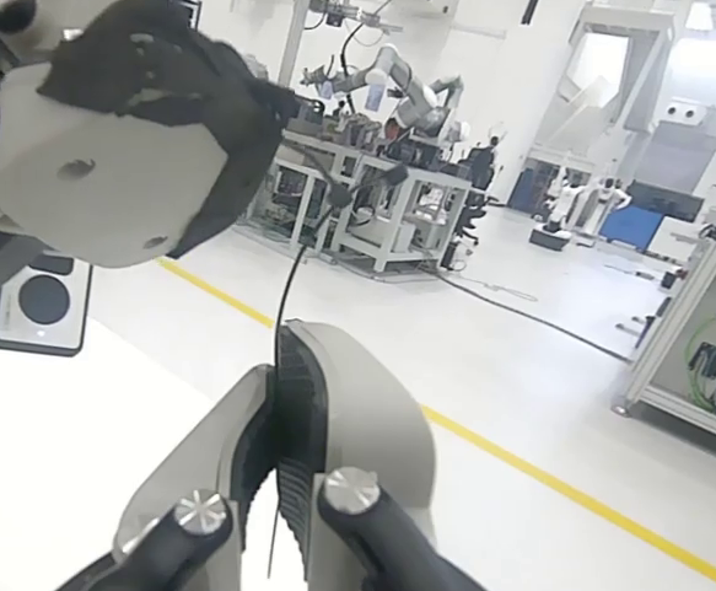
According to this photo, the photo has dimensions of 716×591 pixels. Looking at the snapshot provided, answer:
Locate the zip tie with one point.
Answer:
(283,307)

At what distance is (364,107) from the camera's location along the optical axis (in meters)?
4.104

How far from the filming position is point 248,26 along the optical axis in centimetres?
565.7

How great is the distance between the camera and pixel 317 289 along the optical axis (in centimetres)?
337.6

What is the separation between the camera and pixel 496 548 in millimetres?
1579

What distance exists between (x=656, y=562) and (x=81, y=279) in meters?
2.066

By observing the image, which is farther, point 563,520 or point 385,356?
point 385,356

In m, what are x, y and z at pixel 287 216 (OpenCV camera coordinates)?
(-0.596, -0.586, 4.393)

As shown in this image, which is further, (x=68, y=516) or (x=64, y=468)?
(x=64, y=468)

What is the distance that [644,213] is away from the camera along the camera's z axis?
651.8 centimetres

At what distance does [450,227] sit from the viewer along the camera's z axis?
4.535 metres

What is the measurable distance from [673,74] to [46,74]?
7.419 m

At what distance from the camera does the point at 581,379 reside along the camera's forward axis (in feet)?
10.932

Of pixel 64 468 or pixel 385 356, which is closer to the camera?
pixel 64 468

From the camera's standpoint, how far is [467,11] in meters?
6.430

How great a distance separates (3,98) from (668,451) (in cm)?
308.5

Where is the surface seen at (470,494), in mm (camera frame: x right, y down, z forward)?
(355, 664, 1802)

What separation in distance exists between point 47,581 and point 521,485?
1893 mm
